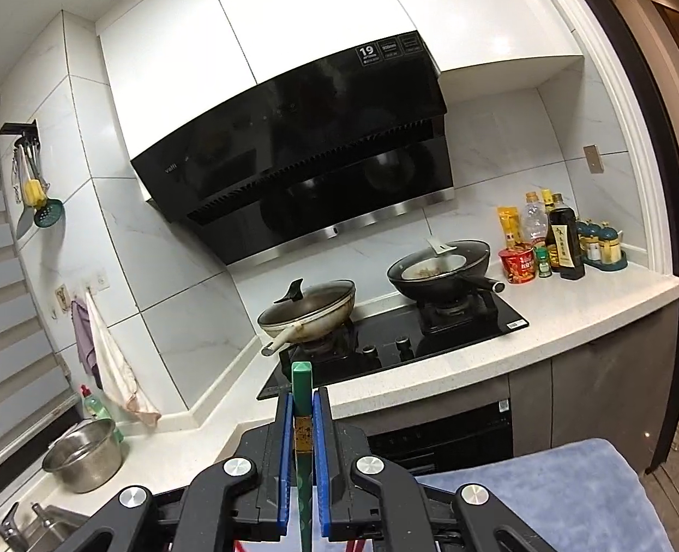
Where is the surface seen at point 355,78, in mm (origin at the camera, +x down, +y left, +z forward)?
(-516, -55, 773)

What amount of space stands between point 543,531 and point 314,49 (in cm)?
108.5

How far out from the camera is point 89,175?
2.293ft

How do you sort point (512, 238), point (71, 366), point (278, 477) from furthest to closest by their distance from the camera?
point (512, 238) → point (71, 366) → point (278, 477)

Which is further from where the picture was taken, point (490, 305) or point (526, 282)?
point (526, 282)

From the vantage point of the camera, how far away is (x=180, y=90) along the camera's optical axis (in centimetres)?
81.3

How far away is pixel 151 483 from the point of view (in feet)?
1.908

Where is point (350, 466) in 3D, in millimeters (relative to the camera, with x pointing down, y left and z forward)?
(47, -4, 74)

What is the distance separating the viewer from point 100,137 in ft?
2.497

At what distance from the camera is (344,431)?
0.300ft

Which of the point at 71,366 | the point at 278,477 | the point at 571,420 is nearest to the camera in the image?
the point at 278,477

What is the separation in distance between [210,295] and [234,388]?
0.340m

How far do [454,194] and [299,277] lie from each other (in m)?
0.677

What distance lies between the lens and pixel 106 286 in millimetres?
758

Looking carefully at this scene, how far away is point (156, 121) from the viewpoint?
834 mm

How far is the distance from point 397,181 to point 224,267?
0.740 m

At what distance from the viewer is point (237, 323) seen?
1.263m

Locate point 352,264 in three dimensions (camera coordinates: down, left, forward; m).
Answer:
(-0.045, -0.050, 1.279)

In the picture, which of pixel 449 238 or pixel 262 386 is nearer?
pixel 262 386

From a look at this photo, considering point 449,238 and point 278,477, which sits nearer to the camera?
point 278,477

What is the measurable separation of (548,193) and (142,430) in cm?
152.3

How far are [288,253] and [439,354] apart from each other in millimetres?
726

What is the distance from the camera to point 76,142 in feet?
2.237
